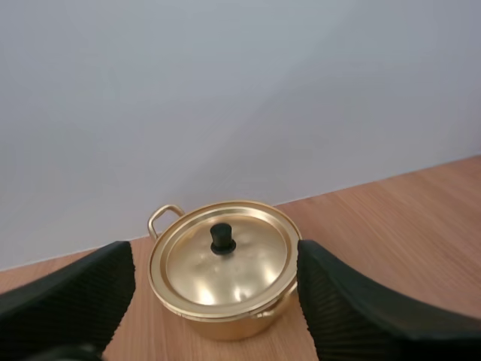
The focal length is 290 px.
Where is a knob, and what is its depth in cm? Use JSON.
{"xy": [220, 236], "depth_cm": 30.3}
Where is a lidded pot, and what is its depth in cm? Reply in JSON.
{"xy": [225, 325], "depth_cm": 27.1}
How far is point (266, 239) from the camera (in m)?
0.327
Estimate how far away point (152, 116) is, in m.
0.380
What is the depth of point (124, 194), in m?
0.427
